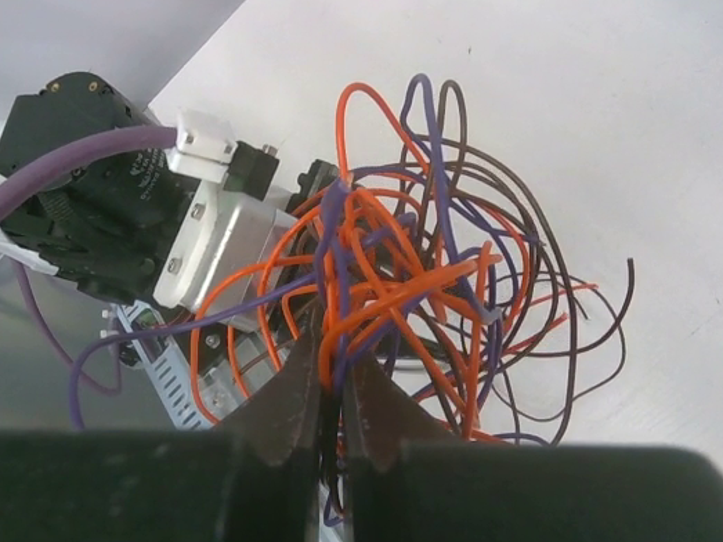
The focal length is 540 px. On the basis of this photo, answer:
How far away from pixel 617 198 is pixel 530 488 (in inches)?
16.82

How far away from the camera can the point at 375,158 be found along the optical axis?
506 mm

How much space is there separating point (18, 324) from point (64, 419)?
0.498 ft

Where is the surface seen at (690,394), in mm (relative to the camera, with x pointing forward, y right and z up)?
(356, 213, -80)

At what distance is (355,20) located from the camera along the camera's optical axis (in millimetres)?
572

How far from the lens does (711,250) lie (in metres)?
0.378

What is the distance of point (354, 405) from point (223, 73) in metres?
0.612

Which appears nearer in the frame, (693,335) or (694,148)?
(693,335)

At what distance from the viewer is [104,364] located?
1.851 ft

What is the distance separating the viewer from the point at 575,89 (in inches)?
17.86

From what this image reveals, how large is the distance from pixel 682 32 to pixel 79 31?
61.0 cm

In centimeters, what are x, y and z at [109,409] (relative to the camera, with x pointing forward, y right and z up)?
(54.0, -26.0, -14.4)

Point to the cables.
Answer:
(405, 289)

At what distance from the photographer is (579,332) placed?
393 mm

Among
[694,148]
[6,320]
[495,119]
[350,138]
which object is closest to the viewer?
[694,148]

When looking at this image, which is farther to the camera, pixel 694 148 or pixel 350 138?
pixel 350 138

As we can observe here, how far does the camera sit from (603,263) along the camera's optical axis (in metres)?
0.401

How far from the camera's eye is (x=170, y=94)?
0.653 metres
